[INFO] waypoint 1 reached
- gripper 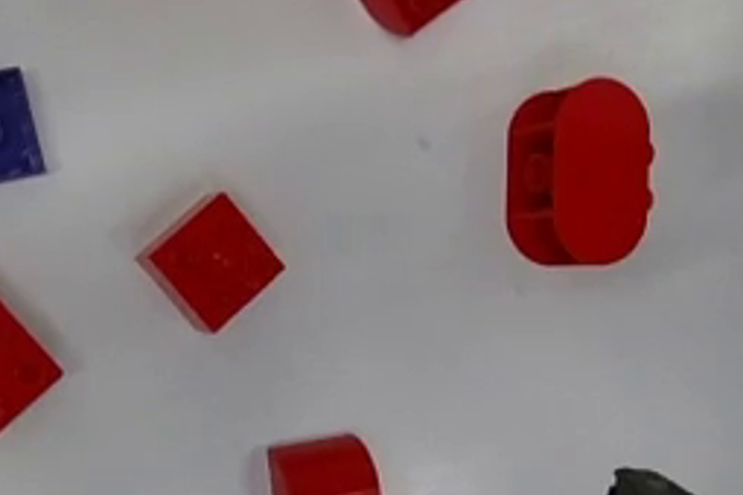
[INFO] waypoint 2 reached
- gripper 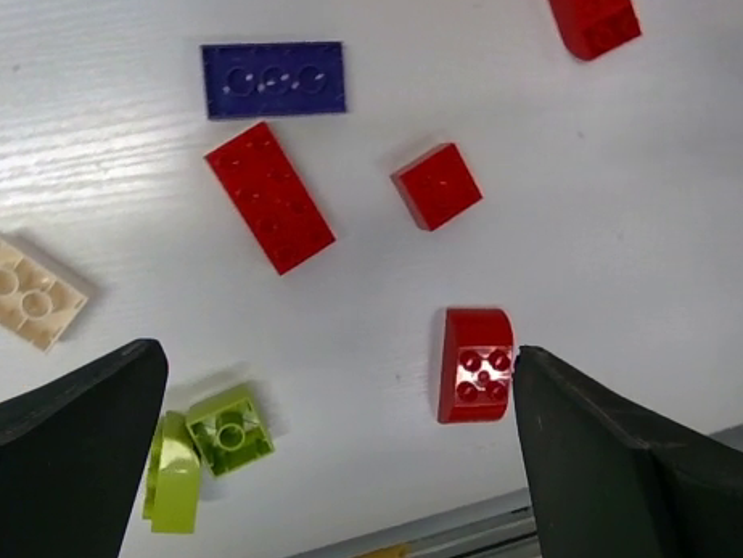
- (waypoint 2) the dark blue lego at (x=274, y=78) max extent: 6.3 centimetres
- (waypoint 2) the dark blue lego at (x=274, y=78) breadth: 3.2 centimetres
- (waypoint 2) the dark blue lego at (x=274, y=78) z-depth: 28.6 centimetres
